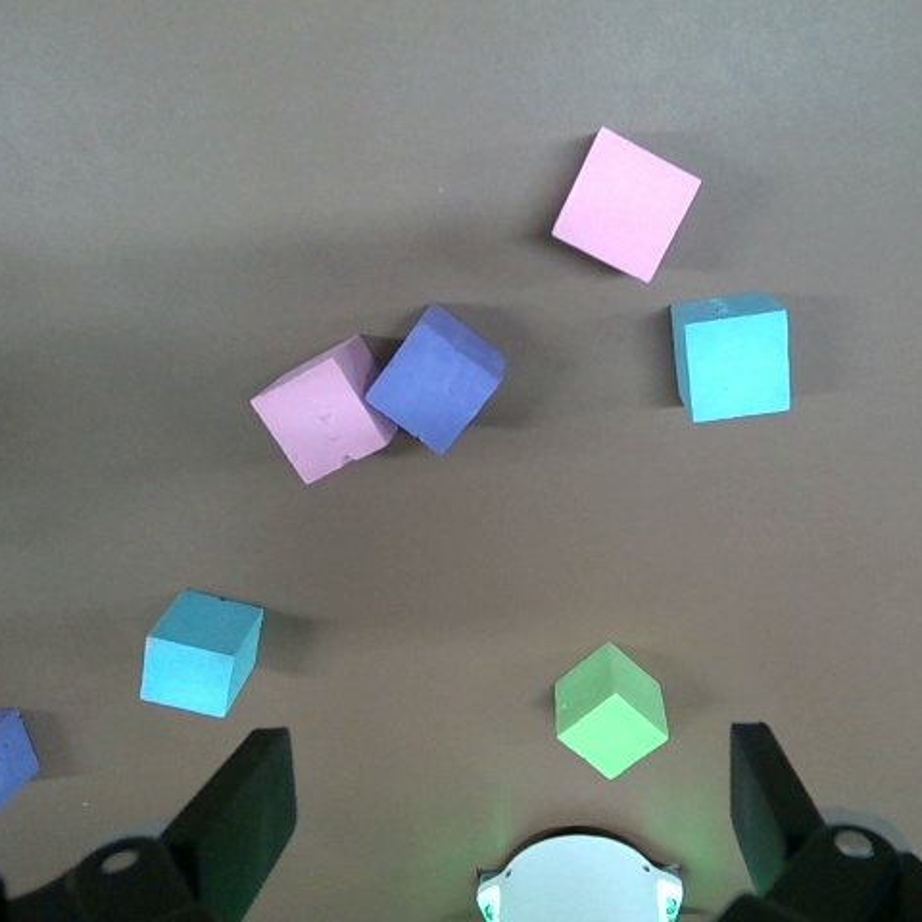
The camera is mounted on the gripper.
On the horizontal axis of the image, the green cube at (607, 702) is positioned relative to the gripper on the right.
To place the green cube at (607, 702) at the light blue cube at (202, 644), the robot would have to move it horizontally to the left in the image.
